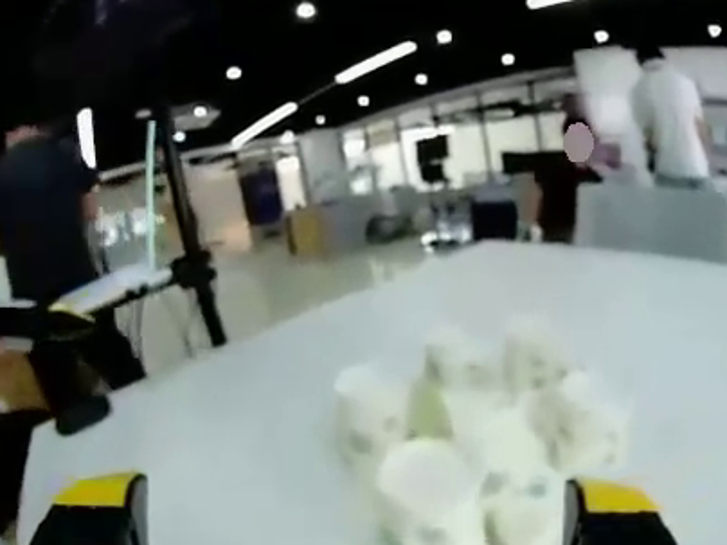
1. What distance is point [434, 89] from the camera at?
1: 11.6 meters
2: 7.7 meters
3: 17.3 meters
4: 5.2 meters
4
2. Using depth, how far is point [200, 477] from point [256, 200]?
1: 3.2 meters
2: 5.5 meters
2
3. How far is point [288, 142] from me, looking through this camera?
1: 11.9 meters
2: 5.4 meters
2
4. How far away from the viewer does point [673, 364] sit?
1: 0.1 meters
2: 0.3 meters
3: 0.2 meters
2
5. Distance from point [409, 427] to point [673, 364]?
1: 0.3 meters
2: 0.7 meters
1
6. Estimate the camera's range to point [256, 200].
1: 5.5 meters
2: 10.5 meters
1
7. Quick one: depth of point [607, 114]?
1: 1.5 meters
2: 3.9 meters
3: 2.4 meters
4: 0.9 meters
3
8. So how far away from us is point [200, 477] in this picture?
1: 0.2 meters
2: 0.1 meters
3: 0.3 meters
3
